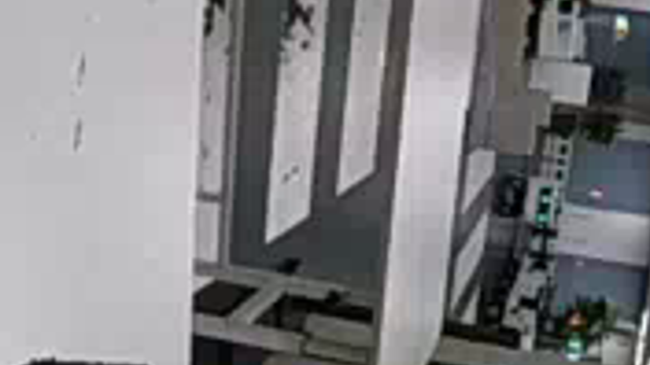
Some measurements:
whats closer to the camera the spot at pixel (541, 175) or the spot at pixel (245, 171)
the spot at pixel (245, 171)
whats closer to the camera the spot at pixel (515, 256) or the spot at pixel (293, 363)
the spot at pixel (293, 363)
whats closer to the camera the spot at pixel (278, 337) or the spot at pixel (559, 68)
the spot at pixel (278, 337)
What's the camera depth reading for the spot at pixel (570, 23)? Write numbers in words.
nine hundred eighteen centimetres
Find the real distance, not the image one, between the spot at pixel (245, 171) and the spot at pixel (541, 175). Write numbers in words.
nine hundred fifty-four centimetres
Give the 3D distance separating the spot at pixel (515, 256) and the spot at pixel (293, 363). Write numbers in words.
nine hundred thirty centimetres
